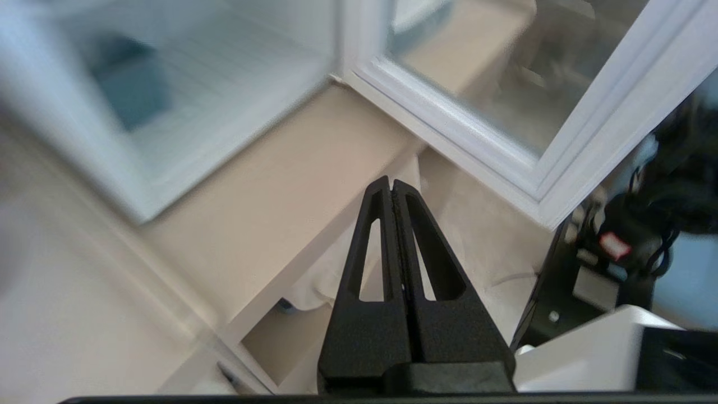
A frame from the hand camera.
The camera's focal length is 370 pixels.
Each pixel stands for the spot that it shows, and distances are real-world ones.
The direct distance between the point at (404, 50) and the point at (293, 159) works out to 32 cm.
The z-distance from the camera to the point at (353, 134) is 53 cm.
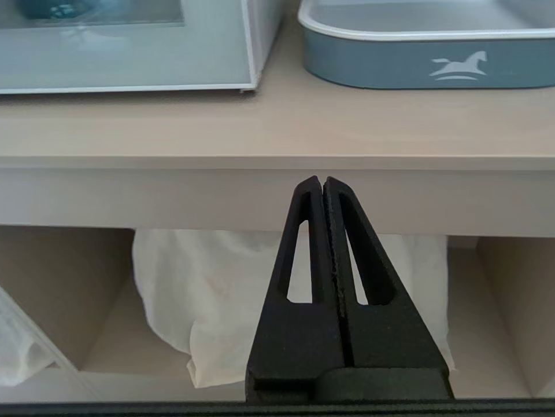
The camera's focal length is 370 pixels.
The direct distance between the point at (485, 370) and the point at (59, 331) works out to 75 cm.
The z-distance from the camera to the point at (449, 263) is 82 cm.
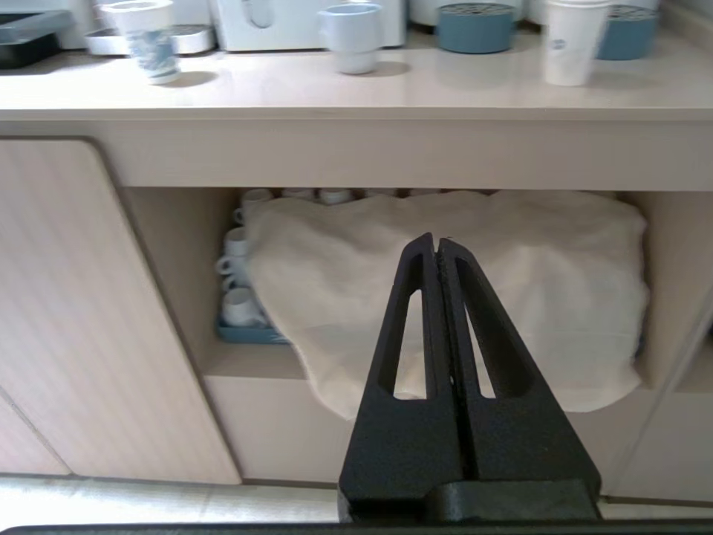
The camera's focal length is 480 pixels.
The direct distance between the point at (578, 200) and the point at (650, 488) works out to 64 cm.
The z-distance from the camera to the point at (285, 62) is 71 cm.
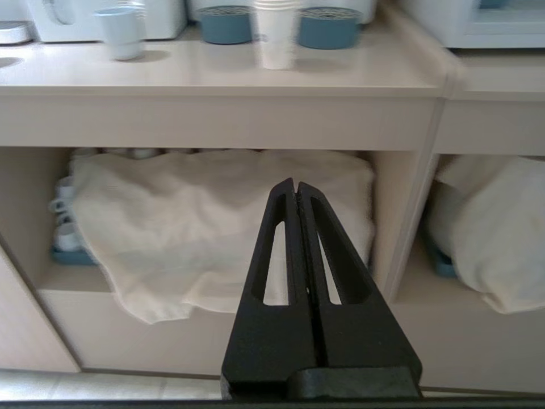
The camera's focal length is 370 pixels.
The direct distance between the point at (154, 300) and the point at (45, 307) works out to 30 cm.
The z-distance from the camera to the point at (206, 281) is 85 cm.
